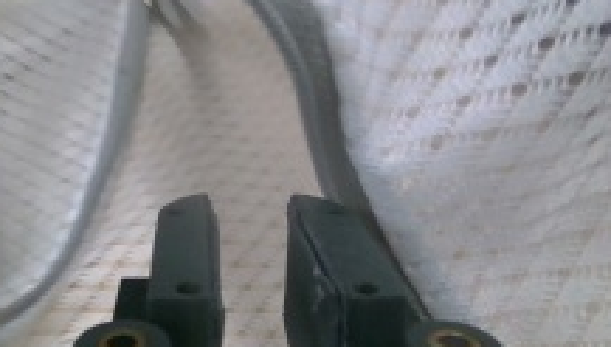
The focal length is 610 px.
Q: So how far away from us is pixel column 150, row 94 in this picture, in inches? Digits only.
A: 8
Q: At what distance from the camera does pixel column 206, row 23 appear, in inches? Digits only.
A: 8
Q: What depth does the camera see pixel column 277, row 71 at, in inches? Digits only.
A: 8
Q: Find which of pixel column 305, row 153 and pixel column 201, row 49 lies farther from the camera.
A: pixel column 201, row 49
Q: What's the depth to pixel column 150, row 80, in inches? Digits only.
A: 8
